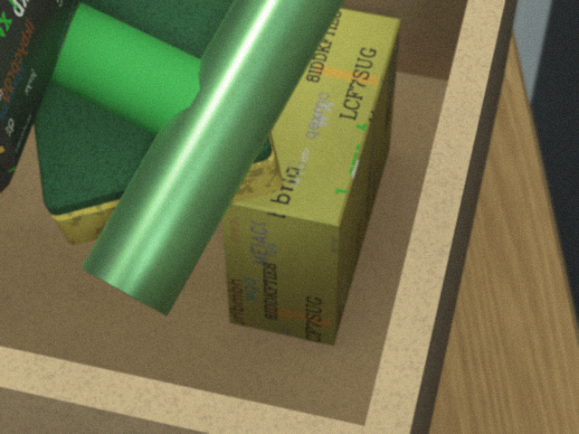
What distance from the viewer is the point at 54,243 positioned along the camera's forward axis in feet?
1.609

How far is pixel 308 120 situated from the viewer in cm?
43.3

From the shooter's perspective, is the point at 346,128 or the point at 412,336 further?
the point at 346,128

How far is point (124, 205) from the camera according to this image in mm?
371

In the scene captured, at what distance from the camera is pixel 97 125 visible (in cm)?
40.5

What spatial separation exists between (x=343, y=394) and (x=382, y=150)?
9.0 centimetres

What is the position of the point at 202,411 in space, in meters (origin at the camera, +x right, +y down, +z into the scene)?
(-0.017, 0.037, 0.262)

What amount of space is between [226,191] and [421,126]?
165mm

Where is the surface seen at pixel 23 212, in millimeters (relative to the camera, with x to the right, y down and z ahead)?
(-96, -1, 499)

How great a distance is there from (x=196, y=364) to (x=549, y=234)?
0.136 metres

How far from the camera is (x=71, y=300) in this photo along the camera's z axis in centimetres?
47.6

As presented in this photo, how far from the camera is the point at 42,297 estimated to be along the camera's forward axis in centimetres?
47.7

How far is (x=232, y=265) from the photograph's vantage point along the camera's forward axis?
441 mm

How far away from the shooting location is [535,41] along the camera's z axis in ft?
4.895

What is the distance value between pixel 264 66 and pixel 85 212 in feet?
0.233

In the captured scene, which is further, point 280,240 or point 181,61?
point 280,240

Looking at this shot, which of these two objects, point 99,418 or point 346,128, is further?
point 346,128
